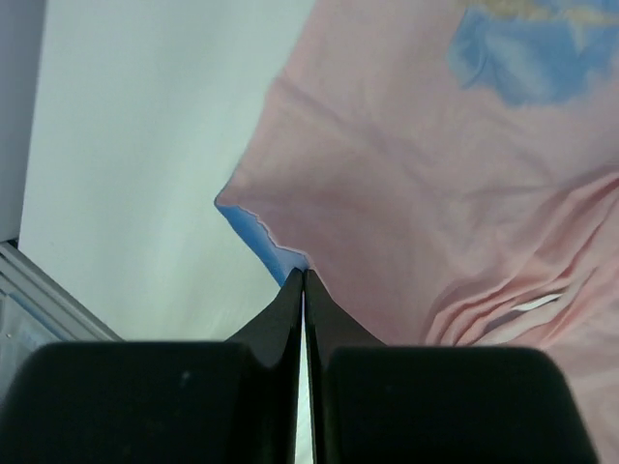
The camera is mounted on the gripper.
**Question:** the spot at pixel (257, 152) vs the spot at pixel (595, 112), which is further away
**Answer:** The spot at pixel (257, 152) is more distant.

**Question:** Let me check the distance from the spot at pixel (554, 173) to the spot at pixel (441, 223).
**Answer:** About 7.0 cm, straight-line.

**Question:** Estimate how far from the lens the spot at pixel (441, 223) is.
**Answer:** It's about 25.3 cm away.

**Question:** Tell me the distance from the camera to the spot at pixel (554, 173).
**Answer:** Its depth is about 22.0 cm.

